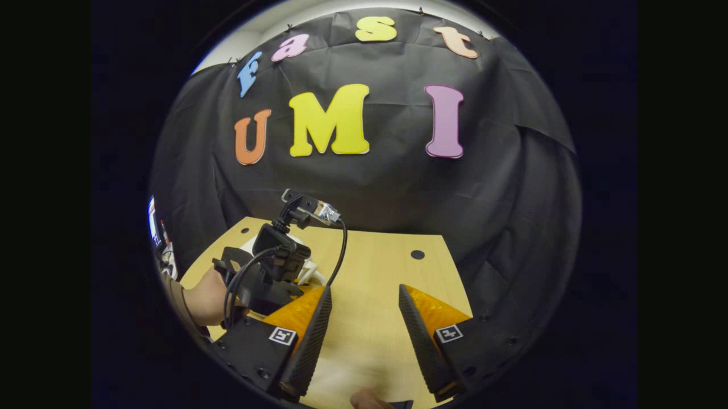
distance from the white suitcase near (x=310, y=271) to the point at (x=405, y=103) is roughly 76 centimetres
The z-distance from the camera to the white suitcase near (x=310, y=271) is 56 centimetres.
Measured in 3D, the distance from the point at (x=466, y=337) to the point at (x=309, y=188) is 82 centimetres.
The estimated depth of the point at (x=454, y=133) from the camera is 58 centimetres.
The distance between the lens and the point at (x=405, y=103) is 56 centimetres.
